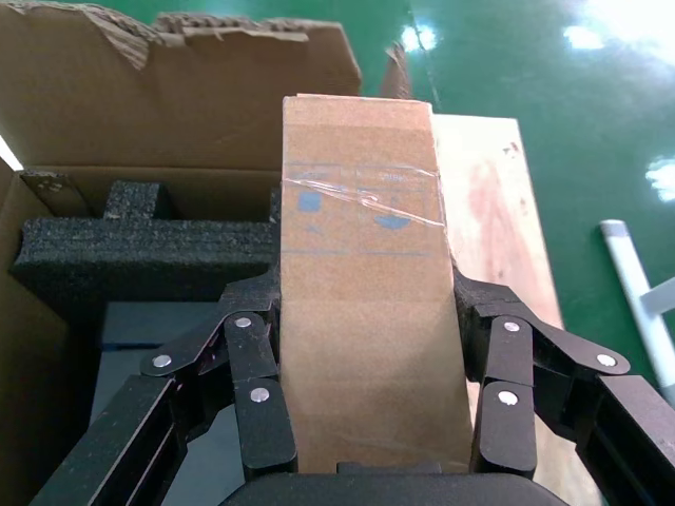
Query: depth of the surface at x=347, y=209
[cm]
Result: 14.3 cm.
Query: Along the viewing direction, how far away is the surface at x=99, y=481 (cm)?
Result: 7.3 cm.
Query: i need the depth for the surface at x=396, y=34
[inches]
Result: 68.0 in.
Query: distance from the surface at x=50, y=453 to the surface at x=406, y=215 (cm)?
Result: 43.9 cm.
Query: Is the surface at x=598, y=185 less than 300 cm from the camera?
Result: Yes.
